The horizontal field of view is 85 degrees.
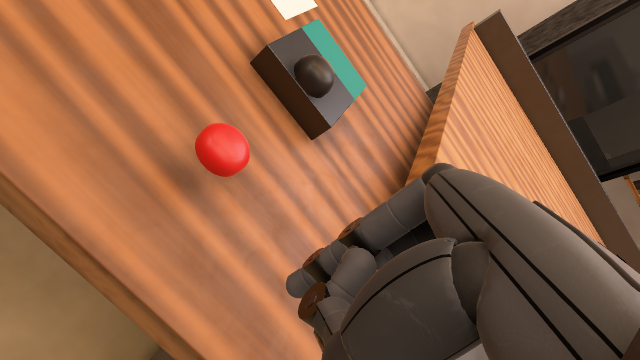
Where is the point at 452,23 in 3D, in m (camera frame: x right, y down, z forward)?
(1.067, -1.260, 2.812)

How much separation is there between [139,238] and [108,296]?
2.20 inches

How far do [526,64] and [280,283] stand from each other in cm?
135.4

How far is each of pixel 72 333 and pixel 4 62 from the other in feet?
2.824

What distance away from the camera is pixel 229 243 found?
0.332 metres

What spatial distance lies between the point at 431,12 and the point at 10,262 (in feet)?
9.884

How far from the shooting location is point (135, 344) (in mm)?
954

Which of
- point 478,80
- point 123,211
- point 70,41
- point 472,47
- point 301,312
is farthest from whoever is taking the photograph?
point 472,47

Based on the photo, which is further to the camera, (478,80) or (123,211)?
(478,80)

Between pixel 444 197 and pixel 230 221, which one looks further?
pixel 230 221

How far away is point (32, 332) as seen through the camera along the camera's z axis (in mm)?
820

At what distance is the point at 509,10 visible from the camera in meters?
2.622

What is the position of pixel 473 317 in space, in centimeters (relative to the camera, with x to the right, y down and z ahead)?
(3.2, 2.9, 7.3)

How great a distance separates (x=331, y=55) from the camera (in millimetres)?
611

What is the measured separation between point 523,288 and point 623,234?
193.6 cm

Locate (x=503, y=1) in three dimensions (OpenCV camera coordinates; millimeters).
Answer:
(1369, -1331, 2606)

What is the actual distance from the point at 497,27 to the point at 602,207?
0.891 metres

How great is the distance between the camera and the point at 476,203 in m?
0.087

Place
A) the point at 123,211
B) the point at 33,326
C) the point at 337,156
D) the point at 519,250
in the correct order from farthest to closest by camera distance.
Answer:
the point at 33,326 > the point at 337,156 > the point at 123,211 > the point at 519,250

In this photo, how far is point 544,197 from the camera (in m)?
1.038

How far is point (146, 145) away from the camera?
12.26 inches

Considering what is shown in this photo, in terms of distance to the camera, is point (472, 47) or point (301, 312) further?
point (472, 47)

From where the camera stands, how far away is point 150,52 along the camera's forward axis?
0.352 meters
